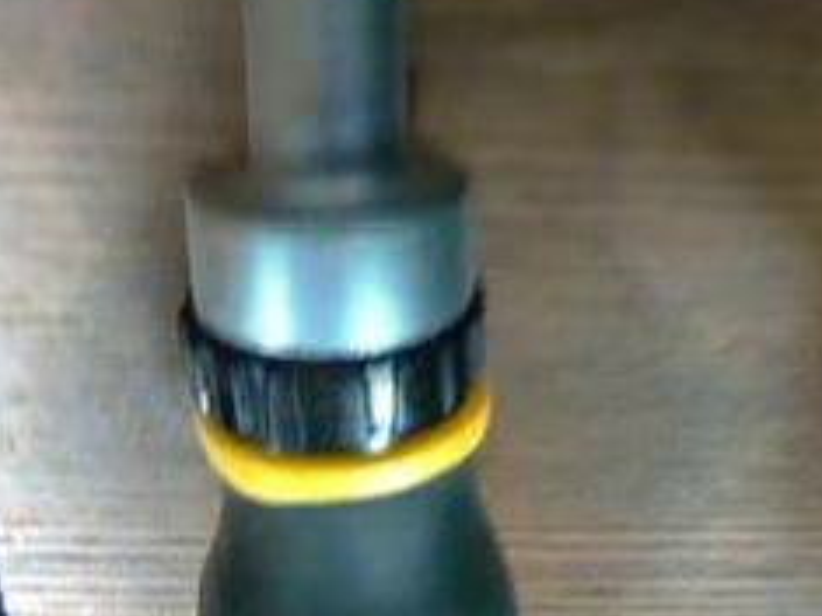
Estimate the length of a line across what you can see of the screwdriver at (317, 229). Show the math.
Real size ≈ 2.1 cm
Edges: (186, 235), (466, 224)
Size in the image = √((466 - 186)² + (235 - 224)²) = 280 px
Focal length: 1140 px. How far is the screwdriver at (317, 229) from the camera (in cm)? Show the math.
Depth = focal length × real size / size in the image = 1140 × 2.1 / 280 = 8.6 cm
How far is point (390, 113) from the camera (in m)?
0.083
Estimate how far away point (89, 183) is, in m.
0.101
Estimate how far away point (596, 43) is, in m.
0.096
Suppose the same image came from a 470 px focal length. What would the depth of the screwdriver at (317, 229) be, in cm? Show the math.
Depth = focal length × real size / size in the image = 470 × 2.1 / 280 = 3.5 cm
